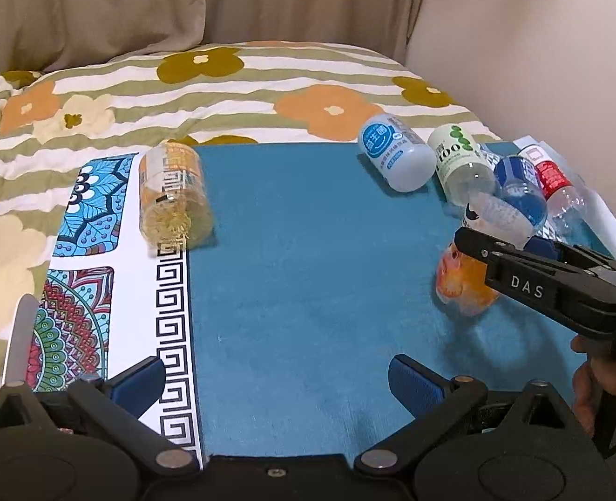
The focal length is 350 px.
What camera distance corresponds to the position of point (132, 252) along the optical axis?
269 millimetres

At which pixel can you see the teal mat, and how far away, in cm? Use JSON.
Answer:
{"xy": [308, 283], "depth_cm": 27.6}

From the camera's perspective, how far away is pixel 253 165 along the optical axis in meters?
0.362

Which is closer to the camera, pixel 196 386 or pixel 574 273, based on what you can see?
pixel 574 273

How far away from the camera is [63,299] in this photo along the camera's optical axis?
226mm

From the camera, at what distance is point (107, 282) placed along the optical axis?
24.7 centimetres

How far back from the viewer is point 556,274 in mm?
144

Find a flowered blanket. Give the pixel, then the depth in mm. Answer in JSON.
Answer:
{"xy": [214, 92], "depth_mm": 823}

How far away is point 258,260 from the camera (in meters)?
0.283

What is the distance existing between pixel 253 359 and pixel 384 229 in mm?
176

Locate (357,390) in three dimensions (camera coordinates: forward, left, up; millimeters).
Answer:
(225, -36, -96)

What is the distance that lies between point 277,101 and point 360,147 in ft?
1.761

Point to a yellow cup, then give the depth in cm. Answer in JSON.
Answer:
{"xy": [172, 204], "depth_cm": 24.6}

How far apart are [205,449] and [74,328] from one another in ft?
0.447

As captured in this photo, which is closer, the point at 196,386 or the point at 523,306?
the point at 196,386

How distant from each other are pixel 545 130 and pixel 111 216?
110.5 centimetres

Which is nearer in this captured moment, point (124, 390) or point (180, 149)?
point (124, 390)

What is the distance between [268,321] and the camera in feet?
0.819

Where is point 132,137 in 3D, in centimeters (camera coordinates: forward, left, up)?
(69.9, 39.5, 27.0)

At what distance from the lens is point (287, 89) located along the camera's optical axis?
872 millimetres
